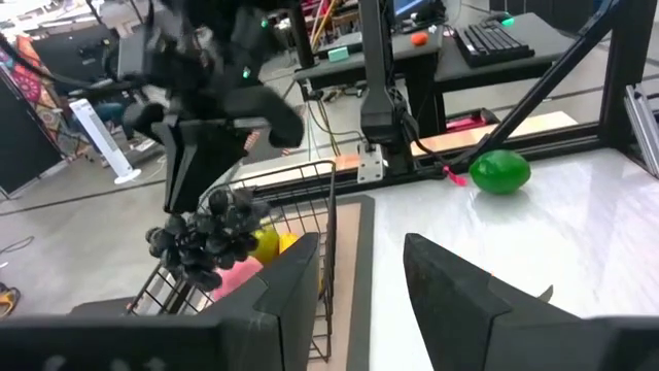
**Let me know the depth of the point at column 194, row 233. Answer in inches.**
11.5 in

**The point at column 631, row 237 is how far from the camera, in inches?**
15.7 in

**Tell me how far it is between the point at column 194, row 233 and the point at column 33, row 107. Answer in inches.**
190.9 in

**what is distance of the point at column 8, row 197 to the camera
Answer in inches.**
155.0 in

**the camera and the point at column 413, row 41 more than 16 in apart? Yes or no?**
yes

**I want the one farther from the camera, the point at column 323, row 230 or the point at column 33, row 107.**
the point at column 33, row 107

